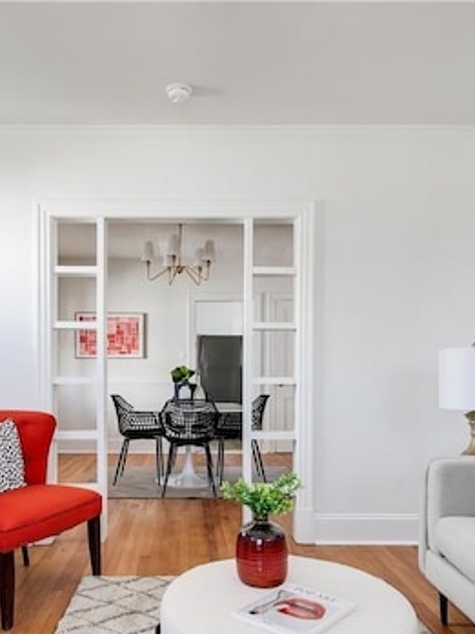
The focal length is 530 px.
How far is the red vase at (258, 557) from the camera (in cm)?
164.7
